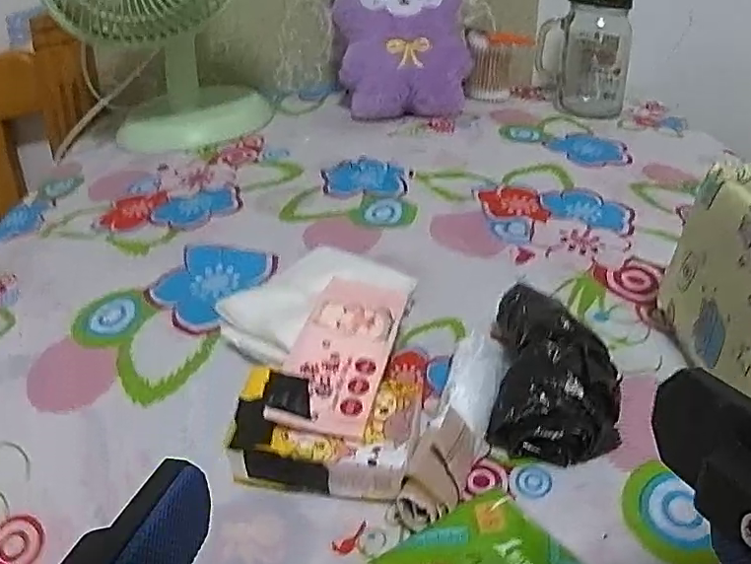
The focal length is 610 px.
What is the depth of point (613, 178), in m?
0.502
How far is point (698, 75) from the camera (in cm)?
79.0
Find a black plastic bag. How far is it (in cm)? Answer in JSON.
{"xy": [555, 384], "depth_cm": 24.8}
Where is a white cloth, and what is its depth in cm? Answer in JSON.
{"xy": [304, 300], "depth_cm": 28.9}
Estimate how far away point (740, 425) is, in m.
0.085
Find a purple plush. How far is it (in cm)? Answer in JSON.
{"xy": [397, 29], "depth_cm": 57.6}
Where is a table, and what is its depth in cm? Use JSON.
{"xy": [136, 315], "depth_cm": 31.4}
